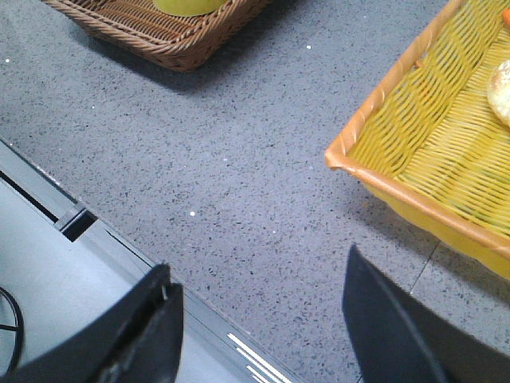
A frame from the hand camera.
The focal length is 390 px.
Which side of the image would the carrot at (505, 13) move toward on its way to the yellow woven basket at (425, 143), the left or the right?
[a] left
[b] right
a
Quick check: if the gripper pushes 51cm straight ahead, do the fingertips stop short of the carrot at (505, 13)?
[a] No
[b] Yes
a
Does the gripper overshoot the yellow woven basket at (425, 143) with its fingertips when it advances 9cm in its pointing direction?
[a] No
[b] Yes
a
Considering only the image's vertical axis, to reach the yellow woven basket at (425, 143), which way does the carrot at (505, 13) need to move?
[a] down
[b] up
a
